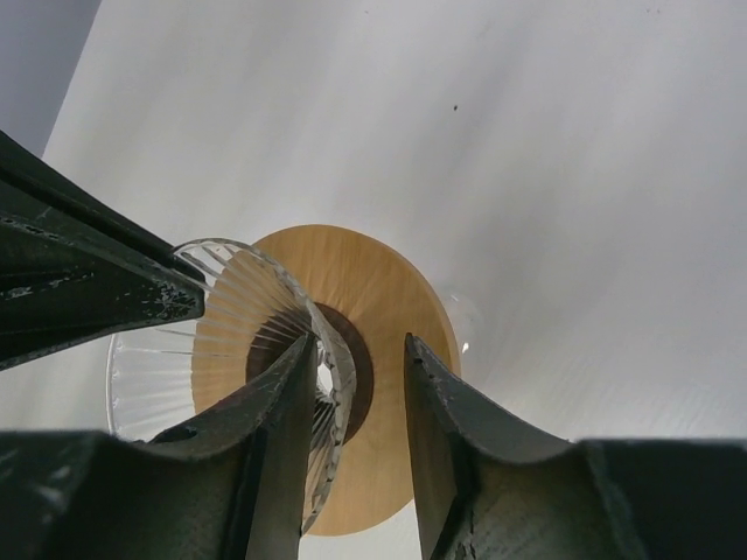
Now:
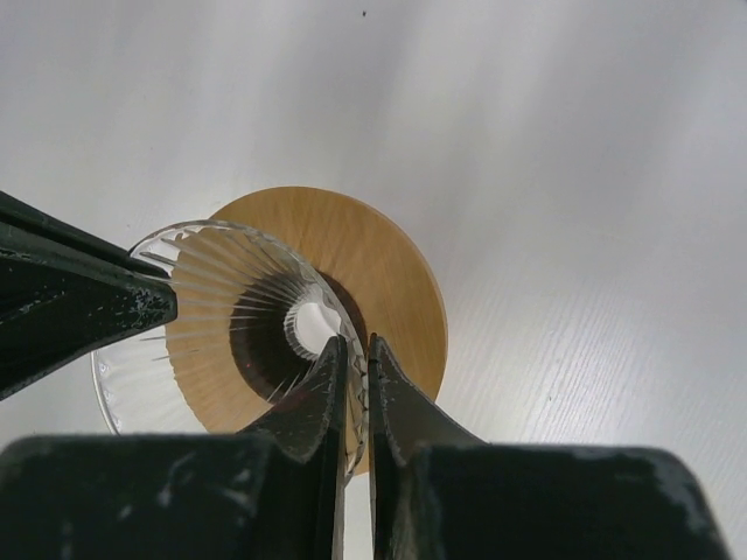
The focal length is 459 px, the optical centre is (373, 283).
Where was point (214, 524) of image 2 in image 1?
on the gripper
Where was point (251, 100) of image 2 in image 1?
[335, 174]
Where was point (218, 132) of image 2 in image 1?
[301, 198]
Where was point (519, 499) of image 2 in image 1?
on the gripper
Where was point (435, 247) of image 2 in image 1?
[488, 351]
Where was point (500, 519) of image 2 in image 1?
on the gripper
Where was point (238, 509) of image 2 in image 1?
on the gripper
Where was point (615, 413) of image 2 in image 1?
out of view
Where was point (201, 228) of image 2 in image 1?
moved
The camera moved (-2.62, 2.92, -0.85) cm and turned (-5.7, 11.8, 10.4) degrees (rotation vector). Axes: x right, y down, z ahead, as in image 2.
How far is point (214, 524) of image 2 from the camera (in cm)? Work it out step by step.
In image 1: it moves with the camera, so can't triangulate
Depth: about 3.0 cm
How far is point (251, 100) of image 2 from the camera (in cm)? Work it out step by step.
In image 1: (335, 174)
Lens distortion: small
With the camera's turn undone = (335, 174) rotated by (5.7, -11.8, -10.4) degrees = (209, 137)
Disparity in x = 209 - 251 = -42 px
Pixels from centre = 209 - 373 = -164 px
Depth = (focal length * move right - pixels from centre * move ahead) / disparity = (459 * (-2.62) - (-164) * (-0.85)) / (-42) = (-1202.58 - 139.4) / (-42) = -1341.98 / (-42) = 32.0 cm
